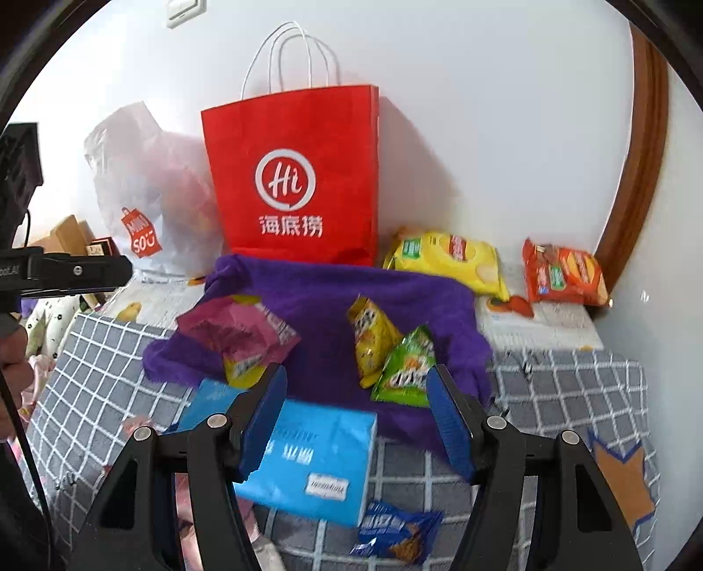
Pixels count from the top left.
Point column 238, row 169 is how far from the camera? (in cm)
=> 30.8
At what distance from the camera does point column 536, row 368 appear? (in cm)
=> 26.5
Find the distance between point column 182, row 113 and the camera. (in cm)
=> 32.4
Is it more than 20 centimetres from the camera to point column 222, row 132? Return a boolean.
=> True
How far off is point column 312, row 442 from point column 536, row 368? (in cm)
=> 26.3
In this picture, how far from the camera is point column 312, row 442? (in cm)
=> 16.7
